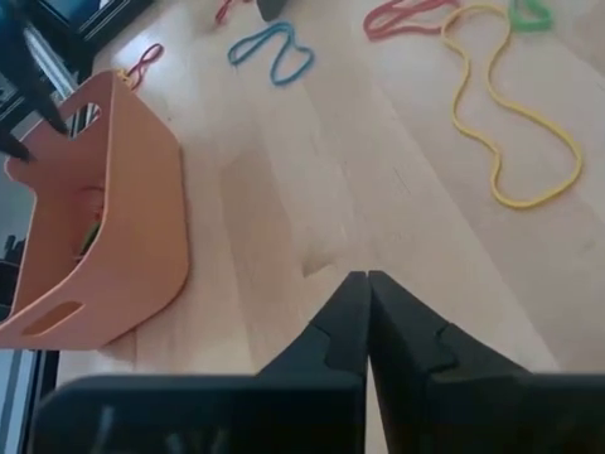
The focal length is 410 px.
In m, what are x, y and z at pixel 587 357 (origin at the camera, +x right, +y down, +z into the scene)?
(0.108, 0.050, 0.148)

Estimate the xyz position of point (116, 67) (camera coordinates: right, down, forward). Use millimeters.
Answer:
(-248, -214, 566)

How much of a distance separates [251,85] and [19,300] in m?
0.25

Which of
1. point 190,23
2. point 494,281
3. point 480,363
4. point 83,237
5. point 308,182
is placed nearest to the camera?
point 480,363

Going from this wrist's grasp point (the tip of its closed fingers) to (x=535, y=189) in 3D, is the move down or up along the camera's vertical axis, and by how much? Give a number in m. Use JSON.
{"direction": "up", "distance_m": 0.036}

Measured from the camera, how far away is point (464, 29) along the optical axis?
25.5 cm

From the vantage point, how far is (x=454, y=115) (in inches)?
9.07

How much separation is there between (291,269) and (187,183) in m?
0.15

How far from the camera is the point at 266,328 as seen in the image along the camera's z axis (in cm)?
23.8

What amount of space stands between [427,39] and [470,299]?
0.18 metres

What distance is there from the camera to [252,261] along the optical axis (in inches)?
10.57

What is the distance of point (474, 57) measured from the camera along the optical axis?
0.24 m

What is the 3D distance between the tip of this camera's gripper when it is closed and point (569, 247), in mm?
114

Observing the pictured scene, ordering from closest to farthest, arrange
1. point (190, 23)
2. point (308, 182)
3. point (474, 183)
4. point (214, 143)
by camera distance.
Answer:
point (474, 183)
point (308, 182)
point (214, 143)
point (190, 23)

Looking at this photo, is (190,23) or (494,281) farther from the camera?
(190,23)

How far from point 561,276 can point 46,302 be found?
258mm

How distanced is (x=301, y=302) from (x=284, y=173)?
0.321ft

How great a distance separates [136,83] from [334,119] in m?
0.32

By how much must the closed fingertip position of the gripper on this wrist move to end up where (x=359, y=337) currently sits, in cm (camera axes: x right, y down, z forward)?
(-0.8, 0.0, -3.8)

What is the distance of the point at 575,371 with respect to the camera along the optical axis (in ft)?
0.49

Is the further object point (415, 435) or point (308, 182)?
point (308, 182)

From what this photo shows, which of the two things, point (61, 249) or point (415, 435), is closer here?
point (415, 435)

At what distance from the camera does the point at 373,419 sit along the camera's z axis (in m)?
0.18

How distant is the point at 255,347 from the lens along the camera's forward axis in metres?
0.24

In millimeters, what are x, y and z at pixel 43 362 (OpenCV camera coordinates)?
(-211, 111, 349)

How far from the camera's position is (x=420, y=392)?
6.6 cm

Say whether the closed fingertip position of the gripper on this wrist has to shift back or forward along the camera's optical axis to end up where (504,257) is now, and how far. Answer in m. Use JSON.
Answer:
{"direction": "forward", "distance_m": 0.073}
